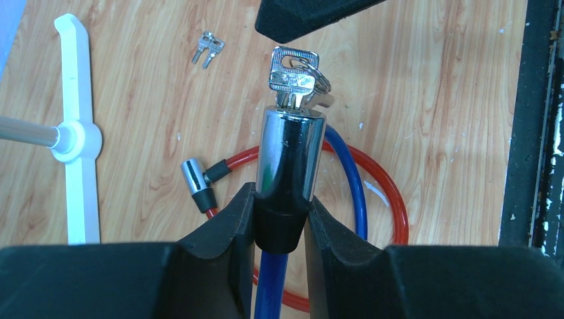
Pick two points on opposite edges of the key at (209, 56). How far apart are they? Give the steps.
Real size ~ 4.1 cm
Endpoints: (203, 68), (219, 40)
Size in pixels = sqrt((219 - 203)**2 + (68 - 40)**2) = 32 px
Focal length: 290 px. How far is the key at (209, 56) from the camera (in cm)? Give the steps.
Depth = focal length * real size / size in pixels = 290 * 4.1 / 32 = 37.2 cm
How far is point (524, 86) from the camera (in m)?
0.271
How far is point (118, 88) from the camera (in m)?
0.390
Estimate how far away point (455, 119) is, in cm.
27.8
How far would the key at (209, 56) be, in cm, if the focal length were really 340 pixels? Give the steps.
Depth = focal length * real size / size in pixels = 340 * 4.1 / 32 = 43.6 cm
